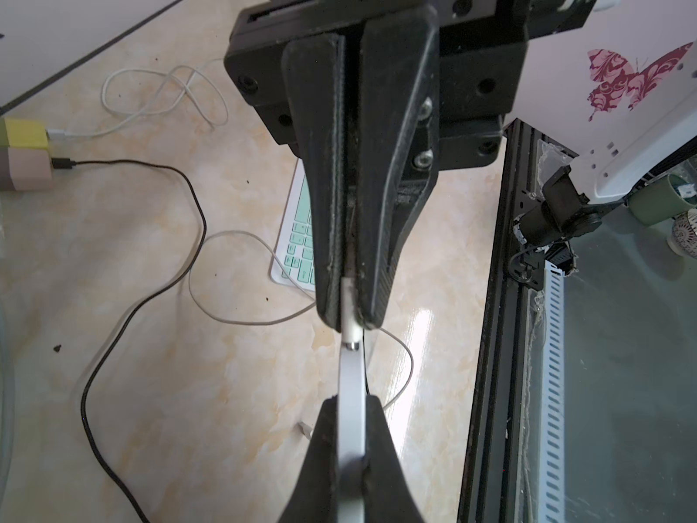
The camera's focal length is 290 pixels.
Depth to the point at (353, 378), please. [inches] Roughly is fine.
~3 inches
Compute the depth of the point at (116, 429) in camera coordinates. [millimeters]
~282 millimeters
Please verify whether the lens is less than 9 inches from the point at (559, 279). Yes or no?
no
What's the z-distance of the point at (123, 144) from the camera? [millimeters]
~395 millimeters
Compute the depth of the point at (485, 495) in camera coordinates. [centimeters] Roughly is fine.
~35 centimeters
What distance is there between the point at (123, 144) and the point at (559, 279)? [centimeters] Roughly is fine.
~71 centimeters
